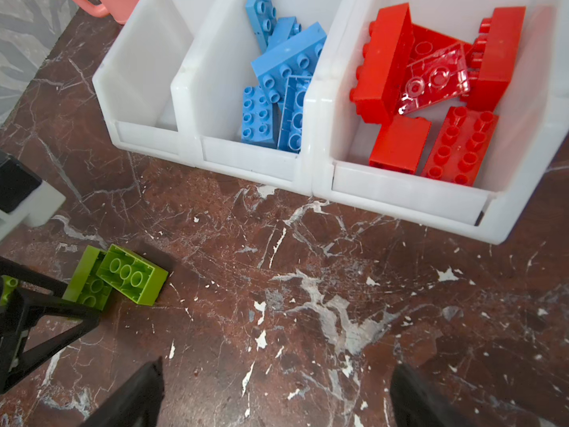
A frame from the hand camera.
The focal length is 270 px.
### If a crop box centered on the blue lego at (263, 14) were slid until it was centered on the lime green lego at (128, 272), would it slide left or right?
left

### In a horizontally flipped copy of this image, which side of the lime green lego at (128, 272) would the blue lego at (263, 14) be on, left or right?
left

